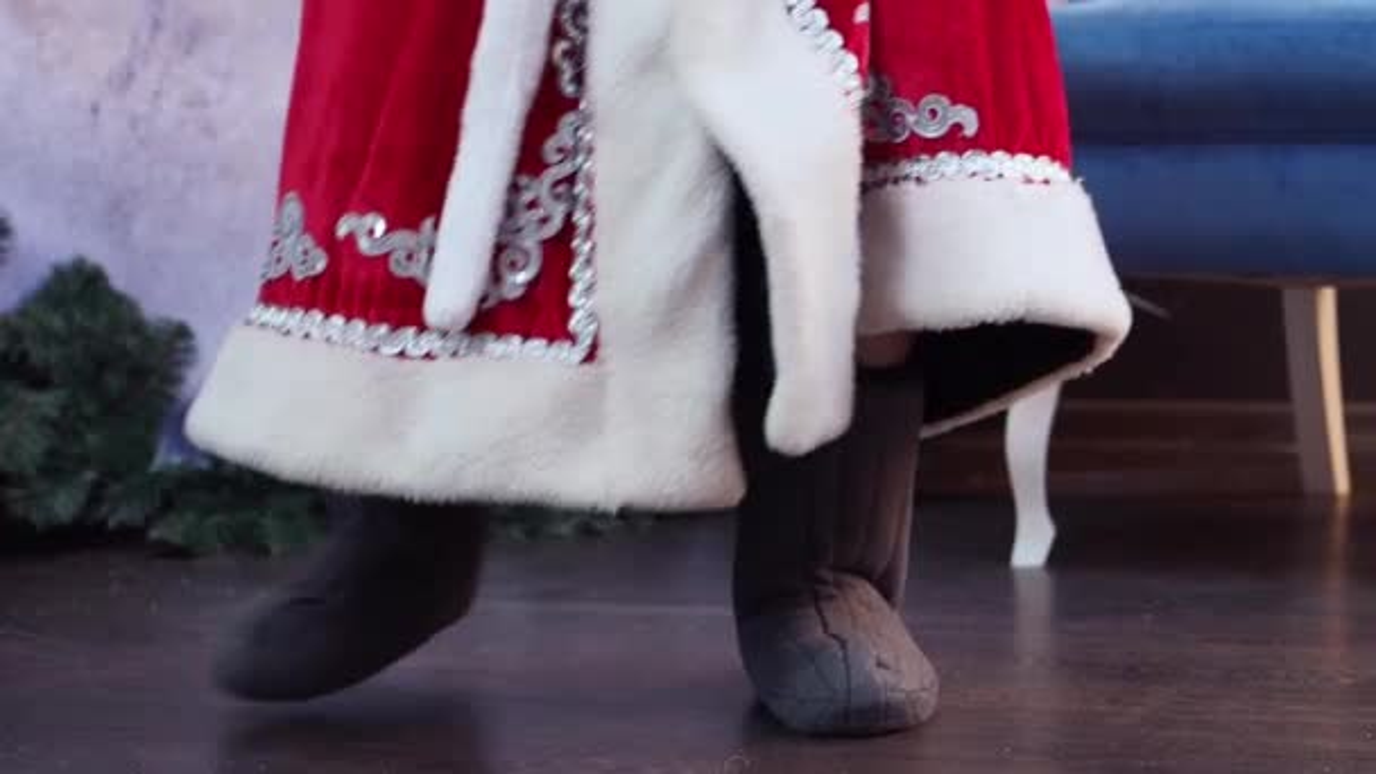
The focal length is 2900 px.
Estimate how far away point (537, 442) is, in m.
1.87
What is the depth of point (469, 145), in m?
1.89
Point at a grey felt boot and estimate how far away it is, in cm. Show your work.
Pixel: (833, 573)
Edge pixels: (829, 732), (861, 379)
Span in the image = √((861 - 829)² + (732 - 379)²) = 354 px
Actual span ≈ 24.9 cm
Depth = focal length × actual span / span in the image = 2900 × 24.9 / 354 = 204.0 cm
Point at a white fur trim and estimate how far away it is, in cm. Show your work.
Pixel: (465, 428)
Edge pixels: (198, 401), (732, 451)
Span in the image = √((732 - 198)² + (451 - 401)²) = 536 px
Actual span ≈ 34.8 cm
Depth = focal length × actual span / span in the image = 2900 × 34.8 / 536 = 188.3 cm
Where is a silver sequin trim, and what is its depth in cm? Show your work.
Pixel: (406, 336)
Edge pixels: (247, 322), (582, 358)
Span in the image = √((582 - 247)² + (358 - 322)²) = 337 px
Actual span ≈ 22.3 cm
Depth = focal length × actual span / span in the image = 2900 × 22.3 / 337 = 191.9 cm
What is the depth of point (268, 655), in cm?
199.9
